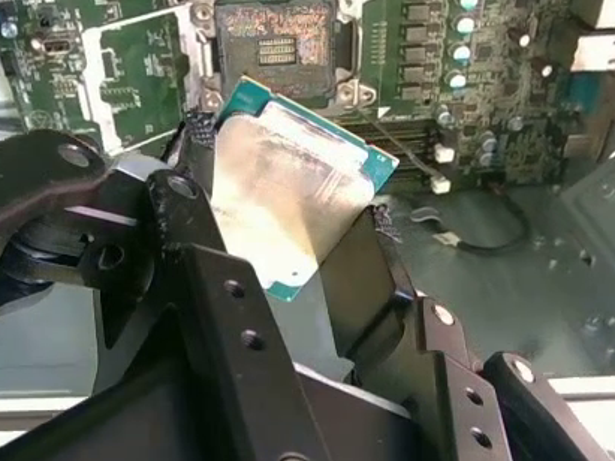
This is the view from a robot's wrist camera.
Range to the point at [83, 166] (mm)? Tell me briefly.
Close to 98 mm.
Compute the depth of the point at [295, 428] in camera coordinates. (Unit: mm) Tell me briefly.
About 68 mm from the camera.
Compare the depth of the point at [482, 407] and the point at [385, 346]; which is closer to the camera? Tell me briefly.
the point at [482, 407]
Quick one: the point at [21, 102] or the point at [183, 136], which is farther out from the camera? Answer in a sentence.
The point at [21, 102] is farther.
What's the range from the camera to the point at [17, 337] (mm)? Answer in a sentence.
The camera is 263 mm from the point at [17, 337].
